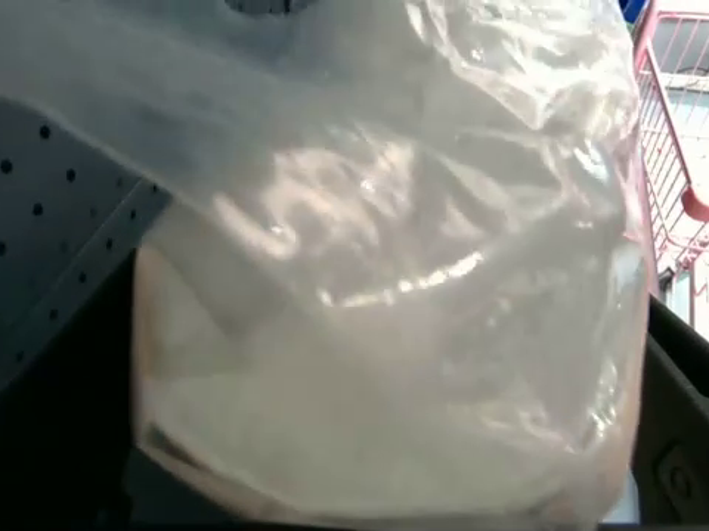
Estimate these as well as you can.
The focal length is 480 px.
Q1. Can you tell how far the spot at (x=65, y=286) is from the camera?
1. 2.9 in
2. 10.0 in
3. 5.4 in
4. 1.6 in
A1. 2

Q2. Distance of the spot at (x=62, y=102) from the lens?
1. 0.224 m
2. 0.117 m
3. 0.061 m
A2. 1

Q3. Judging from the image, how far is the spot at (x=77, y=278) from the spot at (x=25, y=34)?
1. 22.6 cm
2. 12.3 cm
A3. 2

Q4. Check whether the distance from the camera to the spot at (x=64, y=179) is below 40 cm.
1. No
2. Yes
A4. 2

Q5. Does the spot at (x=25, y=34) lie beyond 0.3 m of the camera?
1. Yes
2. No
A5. 2

